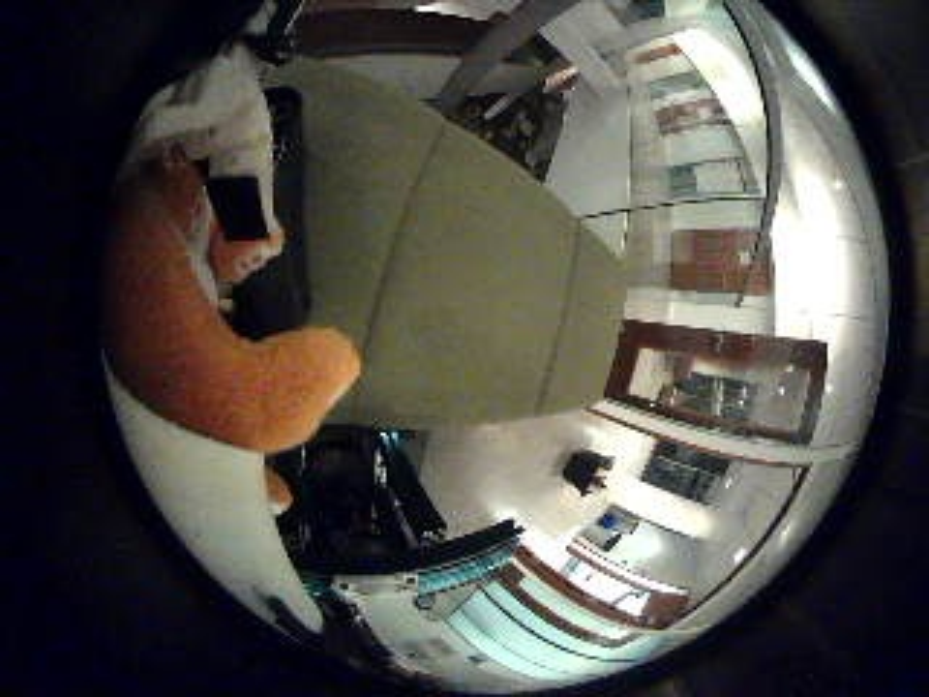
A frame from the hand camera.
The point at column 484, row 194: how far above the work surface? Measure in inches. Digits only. 0.0
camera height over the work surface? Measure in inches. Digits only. 17.5
